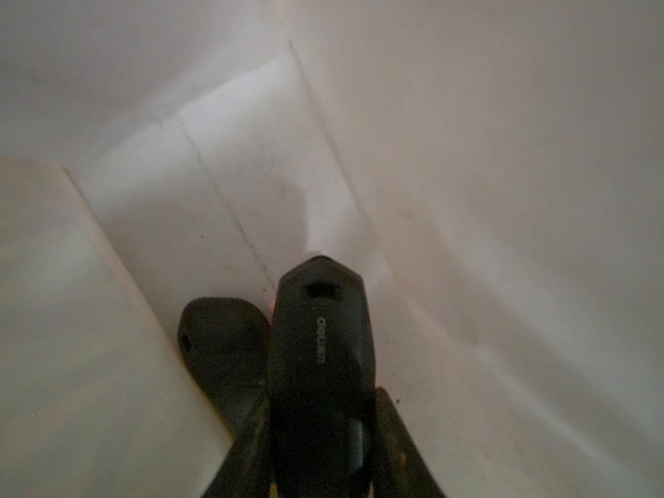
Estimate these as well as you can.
Q1. how far away is the black art knife at [322, 327] from the camera in this shot
a: 11.8 cm
b: 25.0 cm
c: 17.2 cm
d: 8.2 cm
A1. d

Q2. how far away is point [103, 195] from the camera in this shot
a: 18.8 cm
b: 11.8 cm
A2. b

Q3. how far away is point [267, 110] from the camera in this shot
a: 13.1 cm
b: 7.5 cm
A3. a

Q4. how far away is point [239, 424] from the camera in this shot
a: 21.4 cm
b: 36.4 cm
c: 12.5 cm
d: 62.1 cm
A4. c

